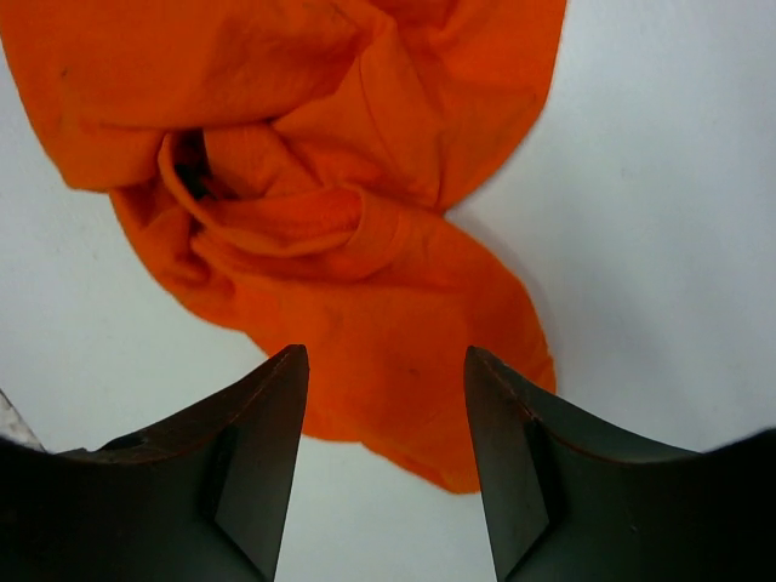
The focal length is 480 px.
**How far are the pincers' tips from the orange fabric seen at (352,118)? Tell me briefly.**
About 9.9cm from the orange fabric seen at (352,118).

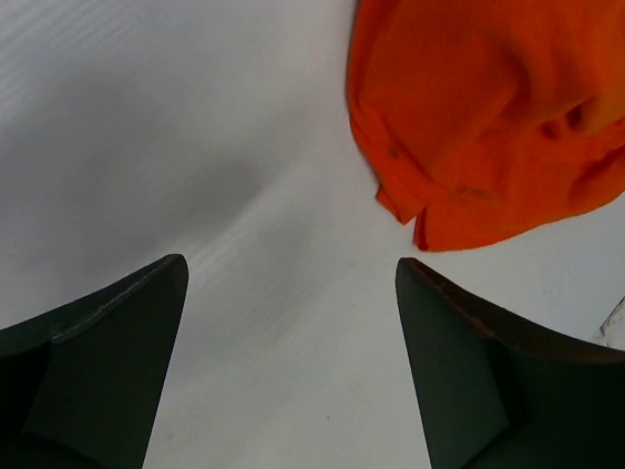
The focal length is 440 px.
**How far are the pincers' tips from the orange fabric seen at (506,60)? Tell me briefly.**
About 10.5cm from the orange fabric seen at (506,60).

